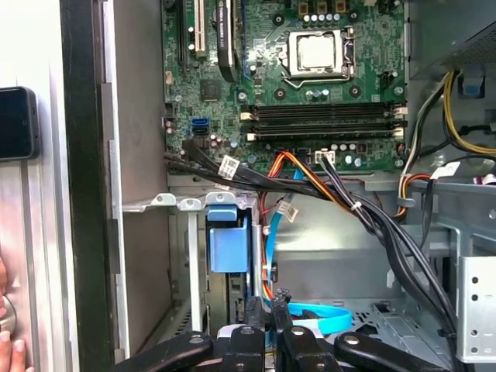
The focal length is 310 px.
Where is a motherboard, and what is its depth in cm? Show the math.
Pixel: (267, 77)
Endpoints: (164, 86), (404, 86)
Size in pixels = 404 - 164 = 240 px
Real size: about 24.4 cm
Distance from the camera = focal length * real size / size in pixels = 310 * 24.4 / 240 = 31.5 cm
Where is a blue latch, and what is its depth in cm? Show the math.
Pixel: (229, 243)
Endpoints: (229, 228), (229, 272)
Size in pixels = 272 - 228 = 44 px
Real size: about 2.6 cm
Distance from the camera = focal length * real size / size in pixels = 310 * 2.6 / 44 = 18.3 cm
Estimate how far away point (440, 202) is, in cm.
24.7
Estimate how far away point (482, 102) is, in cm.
30.9
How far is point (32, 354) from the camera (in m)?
0.361
